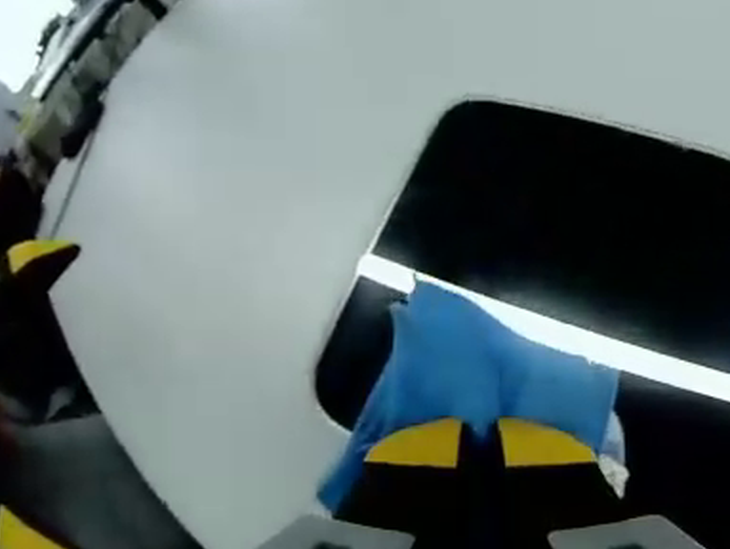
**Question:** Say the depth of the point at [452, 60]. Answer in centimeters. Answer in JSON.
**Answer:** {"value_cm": 20}

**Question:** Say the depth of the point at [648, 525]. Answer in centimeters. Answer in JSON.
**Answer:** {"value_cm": 5}

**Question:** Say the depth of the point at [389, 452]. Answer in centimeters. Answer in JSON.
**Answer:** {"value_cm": 9}

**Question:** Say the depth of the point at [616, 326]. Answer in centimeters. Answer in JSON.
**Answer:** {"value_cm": 12}

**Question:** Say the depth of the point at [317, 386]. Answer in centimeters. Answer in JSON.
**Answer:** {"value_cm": 16}

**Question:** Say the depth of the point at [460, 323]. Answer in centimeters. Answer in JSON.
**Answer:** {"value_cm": 12}

